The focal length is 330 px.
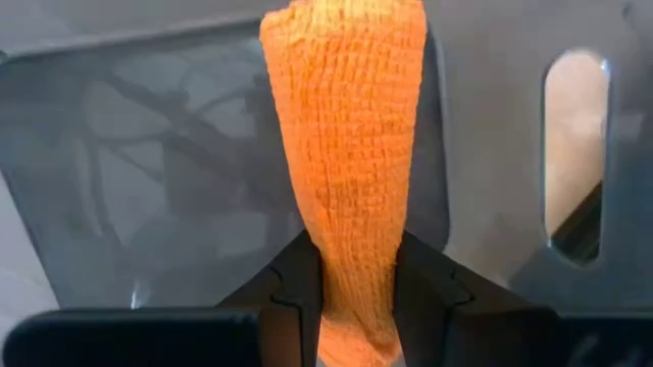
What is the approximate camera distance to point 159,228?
14.0 centimetres

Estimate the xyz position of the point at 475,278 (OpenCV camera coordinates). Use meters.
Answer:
(0.031, 0.020, 0.068)

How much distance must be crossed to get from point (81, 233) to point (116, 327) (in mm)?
128

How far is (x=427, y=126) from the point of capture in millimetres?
144

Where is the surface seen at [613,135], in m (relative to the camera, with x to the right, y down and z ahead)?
(0.136, -0.022, 0.155)

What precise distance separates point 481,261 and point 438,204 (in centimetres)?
4.0

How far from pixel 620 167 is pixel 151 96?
21.4cm

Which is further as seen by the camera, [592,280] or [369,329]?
[592,280]

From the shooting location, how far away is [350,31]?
76 millimetres

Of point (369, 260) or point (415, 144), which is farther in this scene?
point (415, 144)

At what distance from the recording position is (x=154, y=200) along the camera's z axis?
0.137 m

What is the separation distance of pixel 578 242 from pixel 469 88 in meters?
0.100

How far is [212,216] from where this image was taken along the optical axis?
14.2 centimetres

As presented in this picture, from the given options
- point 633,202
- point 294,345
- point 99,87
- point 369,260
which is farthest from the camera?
point 633,202

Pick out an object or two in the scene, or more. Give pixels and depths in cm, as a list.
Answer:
- orange roll (345, 144): 8.1 cm

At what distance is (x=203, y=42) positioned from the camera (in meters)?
0.125

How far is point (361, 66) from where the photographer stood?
0.256 feet

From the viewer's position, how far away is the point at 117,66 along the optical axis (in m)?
0.124
